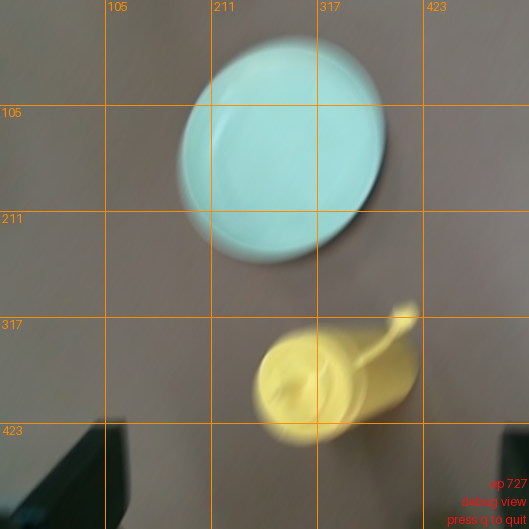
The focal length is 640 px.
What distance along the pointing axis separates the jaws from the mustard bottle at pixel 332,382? It's 199 mm.
